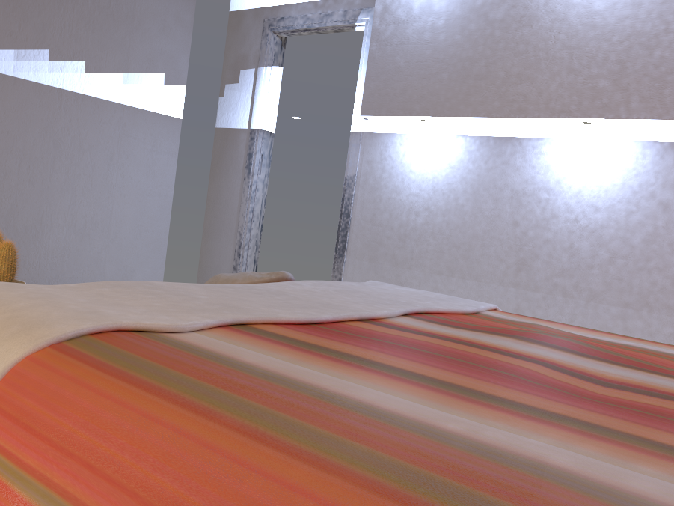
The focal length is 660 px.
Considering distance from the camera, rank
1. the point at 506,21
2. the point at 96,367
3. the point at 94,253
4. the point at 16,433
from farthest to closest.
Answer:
the point at 94,253
the point at 506,21
the point at 96,367
the point at 16,433

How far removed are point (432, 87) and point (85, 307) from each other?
9.61 feet

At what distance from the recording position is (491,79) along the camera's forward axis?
3561 mm

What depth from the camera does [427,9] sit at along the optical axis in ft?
12.5

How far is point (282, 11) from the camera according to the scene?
4.81m

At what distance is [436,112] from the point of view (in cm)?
376

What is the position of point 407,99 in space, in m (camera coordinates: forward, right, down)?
(3.87, 0.41, -0.89)

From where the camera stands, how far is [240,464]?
28.0 inches

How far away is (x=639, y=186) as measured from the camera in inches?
130

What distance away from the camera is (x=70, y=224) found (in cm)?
432

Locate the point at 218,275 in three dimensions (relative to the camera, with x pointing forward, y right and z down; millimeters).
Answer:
(2246, -402, 78)

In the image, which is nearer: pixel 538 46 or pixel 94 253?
pixel 538 46

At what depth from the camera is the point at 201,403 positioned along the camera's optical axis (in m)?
0.83

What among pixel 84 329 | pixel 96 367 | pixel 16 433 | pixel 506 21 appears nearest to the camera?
pixel 16 433

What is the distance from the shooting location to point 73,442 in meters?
0.82

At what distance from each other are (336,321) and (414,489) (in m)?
0.91

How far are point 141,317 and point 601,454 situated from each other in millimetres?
798

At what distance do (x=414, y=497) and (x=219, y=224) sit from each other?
182 inches

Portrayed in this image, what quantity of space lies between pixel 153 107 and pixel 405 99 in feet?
6.20

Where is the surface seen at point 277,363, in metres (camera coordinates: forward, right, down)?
(1.06, -0.09, 0.18)

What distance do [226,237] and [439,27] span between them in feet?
7.39

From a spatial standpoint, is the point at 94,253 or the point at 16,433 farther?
the point at 94,253

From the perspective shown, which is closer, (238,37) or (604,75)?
(604,75)
